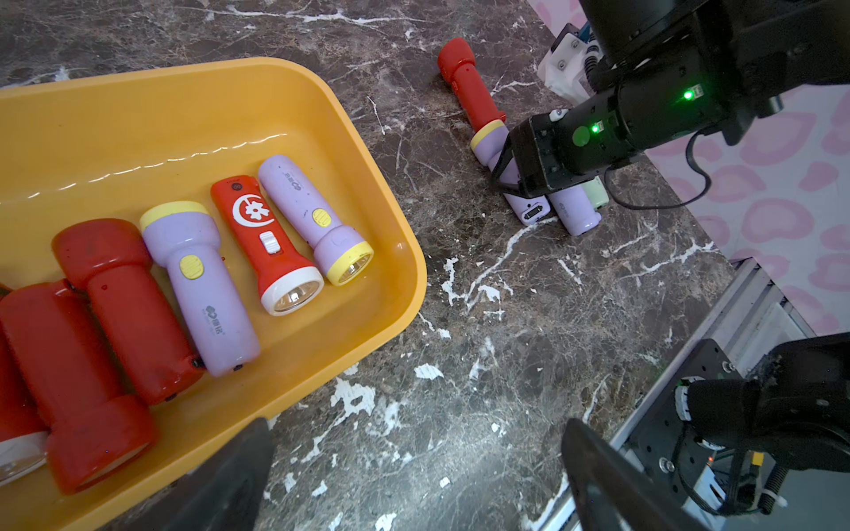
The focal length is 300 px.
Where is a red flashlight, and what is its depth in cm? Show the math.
Pixel: (102, 253)
Opposite edges: (84, 222), (182, 390)
Apparent size = √((182 - 84)² + (390 - 222)²) = 194 px
Actual size ≈ 12.1 cm
Distance from the camera = focal length × actual size / apparent size = 300 × 12.1 / 194 = 18.7 cm
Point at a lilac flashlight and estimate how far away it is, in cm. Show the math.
Pixel: (181, 236)
Opposite edges: (165, 203), (243, 363)
Apparent size = √((243 - 165)² + (363 - 203)²) = 178 px
Actual size ≈ 12.1 cm
Distance from the camera = focal length × actual size / apparent size = 300 × 12.1 / 178 = 20.4 cm
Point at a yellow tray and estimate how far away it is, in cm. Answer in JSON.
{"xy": [125, 142], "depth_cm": 23.8}
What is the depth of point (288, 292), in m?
0.223
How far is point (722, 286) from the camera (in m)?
0.432
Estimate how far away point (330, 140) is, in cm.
27.9
